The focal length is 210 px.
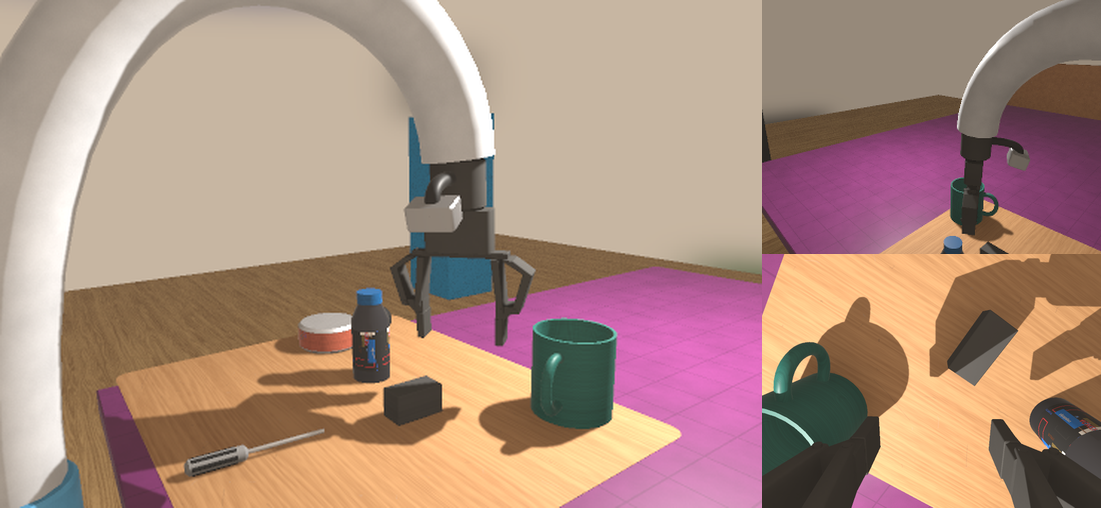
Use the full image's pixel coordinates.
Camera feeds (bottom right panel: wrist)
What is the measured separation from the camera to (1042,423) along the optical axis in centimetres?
18.8

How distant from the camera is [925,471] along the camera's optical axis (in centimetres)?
23.6

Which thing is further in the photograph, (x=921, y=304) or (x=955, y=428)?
(x=955, y=428)

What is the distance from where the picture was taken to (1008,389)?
20.5 centimetres

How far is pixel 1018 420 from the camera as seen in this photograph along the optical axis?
0.214 m

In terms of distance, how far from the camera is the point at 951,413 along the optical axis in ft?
0.705

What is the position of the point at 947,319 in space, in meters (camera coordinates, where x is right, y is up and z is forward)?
(0.015, 0.056, 0.188)

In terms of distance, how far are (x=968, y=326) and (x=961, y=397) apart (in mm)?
69

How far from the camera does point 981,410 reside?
0.212 metres

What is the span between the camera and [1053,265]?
17.3 centimetres

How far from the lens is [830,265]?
0.590 ft

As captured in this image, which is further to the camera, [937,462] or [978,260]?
[937,462]

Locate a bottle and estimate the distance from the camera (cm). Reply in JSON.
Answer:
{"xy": [1069, 432], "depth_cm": 15.7}

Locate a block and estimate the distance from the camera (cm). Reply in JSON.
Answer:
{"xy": [981, 346], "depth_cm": 16.4}

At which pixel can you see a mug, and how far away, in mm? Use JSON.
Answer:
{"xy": [808, 408], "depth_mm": 144}

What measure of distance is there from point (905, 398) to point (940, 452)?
72 mm

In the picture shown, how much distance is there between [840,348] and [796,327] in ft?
0.145

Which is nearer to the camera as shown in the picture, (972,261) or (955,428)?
(972,261)

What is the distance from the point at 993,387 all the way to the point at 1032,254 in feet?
0.386

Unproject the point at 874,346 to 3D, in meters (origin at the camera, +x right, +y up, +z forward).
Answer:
(-0.055, 0.033, 0.198)
